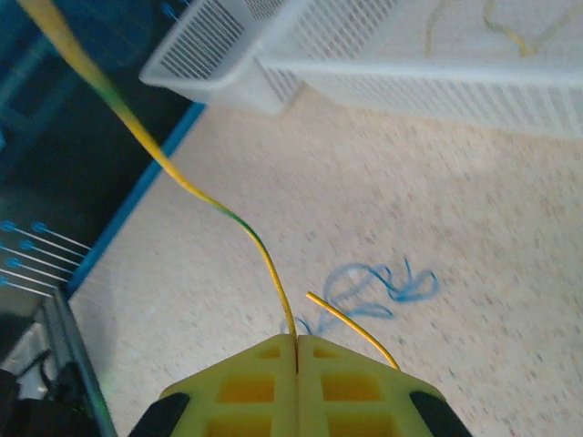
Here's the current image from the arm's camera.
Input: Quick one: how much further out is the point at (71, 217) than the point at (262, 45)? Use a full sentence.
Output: The depth of the point at (71, 217) exceeds that of the point at (262, 45) by 0.253 metres.
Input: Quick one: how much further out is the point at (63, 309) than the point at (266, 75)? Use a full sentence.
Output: The depth of the point at (63, 309) exceeds that of the point at (266, 75) by 0.175 metres.
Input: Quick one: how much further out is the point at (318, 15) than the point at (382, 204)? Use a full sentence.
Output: The depth of the point at (318, 15) exceeds that of the point at (382, 204) by 0.064 metres.
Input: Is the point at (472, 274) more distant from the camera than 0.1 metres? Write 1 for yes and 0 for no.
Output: 1
